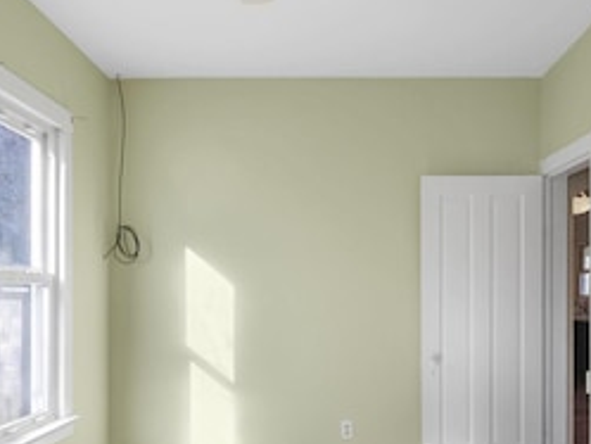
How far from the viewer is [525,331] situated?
13.8 ft

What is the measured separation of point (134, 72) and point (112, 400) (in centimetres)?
208

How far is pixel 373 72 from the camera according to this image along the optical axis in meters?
4.40

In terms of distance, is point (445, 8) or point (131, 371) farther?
point (131, 371)

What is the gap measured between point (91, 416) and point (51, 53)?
2.05 metres

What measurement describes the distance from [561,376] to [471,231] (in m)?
1.08

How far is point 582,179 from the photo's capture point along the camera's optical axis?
7351 millimetres

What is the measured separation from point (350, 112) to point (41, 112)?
1843 millimetres

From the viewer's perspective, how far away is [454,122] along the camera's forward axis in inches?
175

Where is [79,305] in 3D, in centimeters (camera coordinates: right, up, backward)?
(-122, -49, -400)

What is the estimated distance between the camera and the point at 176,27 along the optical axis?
147 inches

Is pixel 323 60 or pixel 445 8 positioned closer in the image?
pixel 445 8

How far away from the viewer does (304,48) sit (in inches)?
158

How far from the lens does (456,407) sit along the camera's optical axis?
4193 mm

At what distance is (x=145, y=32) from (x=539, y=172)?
97.6 inches

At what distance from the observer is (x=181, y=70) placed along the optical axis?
14.5 ft

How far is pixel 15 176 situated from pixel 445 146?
2.52 metres

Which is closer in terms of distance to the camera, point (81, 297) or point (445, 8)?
point (445, 8)

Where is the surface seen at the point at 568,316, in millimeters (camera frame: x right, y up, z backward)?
(1719, -601, -4192)

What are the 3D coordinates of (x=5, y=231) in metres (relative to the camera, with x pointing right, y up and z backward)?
(-1.40, -0.06, -3.47)

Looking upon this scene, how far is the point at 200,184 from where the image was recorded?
450 cm
